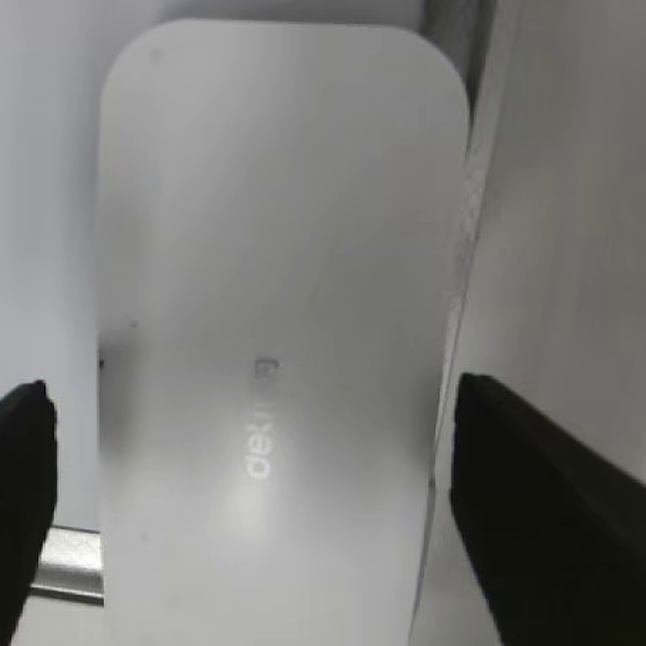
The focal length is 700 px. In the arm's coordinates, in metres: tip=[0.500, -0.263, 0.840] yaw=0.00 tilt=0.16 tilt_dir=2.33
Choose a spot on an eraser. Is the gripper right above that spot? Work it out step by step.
Eraser: pixel (278, 349)
Where the gripper would land: (252, 419)
Gap right in the picture ~ 0.004 m
Gap up in the picture ~ 0.013 m
Picture right, in the arm's axes = (cos(yaw), sin(yaw)) = (cos(0.00), sin(0.00)) = (1.000, 0.000)
Picture up, in the arm's axes = (-sin(yaw), cos(yaw)) = (0.000, 1.000)
Move = gap right * picture right + gap up * picture up = 0.004 * (1.000, 0.000) + 0.013 * (0.000, 1.000) = (0.004, 0.013) m
Goal = tip + move = (0.500, -0.263) + (0.004, 0.013) = (0.504, -0.250) m
Length of the move = sqrt(0.004**2 + 0.013**2) = 0.014 m
Lined up (within 0.02 m)? 0.014 < 0.02, so yes
